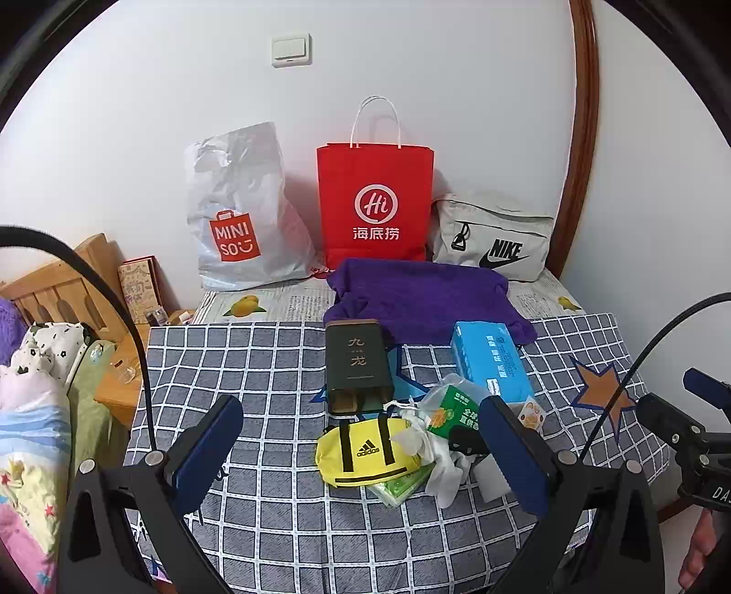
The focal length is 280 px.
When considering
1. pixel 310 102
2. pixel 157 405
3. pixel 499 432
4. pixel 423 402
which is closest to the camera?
pixel 499 432

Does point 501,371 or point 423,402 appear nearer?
point 423,402

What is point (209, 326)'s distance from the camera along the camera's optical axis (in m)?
0.440

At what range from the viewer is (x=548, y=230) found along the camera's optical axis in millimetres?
586

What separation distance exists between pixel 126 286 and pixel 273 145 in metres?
0.692

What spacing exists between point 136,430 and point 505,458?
1.569ft

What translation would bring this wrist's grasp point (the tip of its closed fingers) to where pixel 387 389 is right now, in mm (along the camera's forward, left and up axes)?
(200, -33, -53)

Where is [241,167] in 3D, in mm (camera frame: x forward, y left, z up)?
(389, 199, 248)

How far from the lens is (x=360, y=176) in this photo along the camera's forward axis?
0.496 metres

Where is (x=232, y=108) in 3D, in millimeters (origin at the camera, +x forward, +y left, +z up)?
(473, 300, 490)

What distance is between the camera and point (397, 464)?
0.259 m

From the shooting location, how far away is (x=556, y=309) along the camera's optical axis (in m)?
0.535

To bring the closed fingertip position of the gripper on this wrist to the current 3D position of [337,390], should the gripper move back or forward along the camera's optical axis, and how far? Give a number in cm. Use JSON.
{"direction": "forward", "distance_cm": 19.0}

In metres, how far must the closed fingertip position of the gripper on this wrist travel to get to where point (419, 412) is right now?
0.182

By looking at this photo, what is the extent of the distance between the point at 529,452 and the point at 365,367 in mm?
276

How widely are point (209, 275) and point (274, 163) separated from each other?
27.6 cm

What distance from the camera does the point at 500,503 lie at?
25.1 centimetres

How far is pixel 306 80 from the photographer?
0.455m

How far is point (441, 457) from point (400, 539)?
106mm

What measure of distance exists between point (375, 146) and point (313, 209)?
246 millimetres

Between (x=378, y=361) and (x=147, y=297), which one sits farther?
(x=147, y=297)

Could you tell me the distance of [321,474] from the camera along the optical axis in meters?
0.268

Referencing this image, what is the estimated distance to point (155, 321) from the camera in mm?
629

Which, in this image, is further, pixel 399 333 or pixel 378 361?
pixel 399 333

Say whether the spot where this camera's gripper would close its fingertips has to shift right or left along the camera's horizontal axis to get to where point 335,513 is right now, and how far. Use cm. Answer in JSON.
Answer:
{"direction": "left", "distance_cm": 2.7}

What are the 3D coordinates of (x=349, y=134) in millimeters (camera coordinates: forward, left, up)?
(552, 27, 425)

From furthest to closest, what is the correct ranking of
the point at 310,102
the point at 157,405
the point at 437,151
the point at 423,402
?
the point at 437,151 → the point at 310,102 → the point at 157,405 → the point at 423,402
